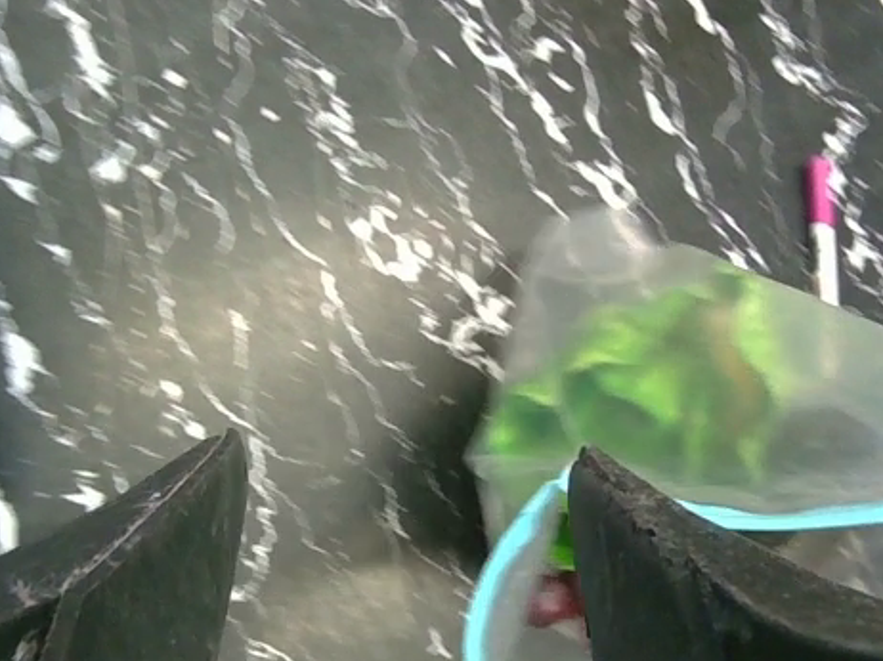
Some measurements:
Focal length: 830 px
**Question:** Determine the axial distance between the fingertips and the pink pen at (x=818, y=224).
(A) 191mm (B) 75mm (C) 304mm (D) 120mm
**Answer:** (C) 304mm

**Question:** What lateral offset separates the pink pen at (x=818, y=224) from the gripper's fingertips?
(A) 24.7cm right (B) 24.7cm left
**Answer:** (A) 24.7cm right

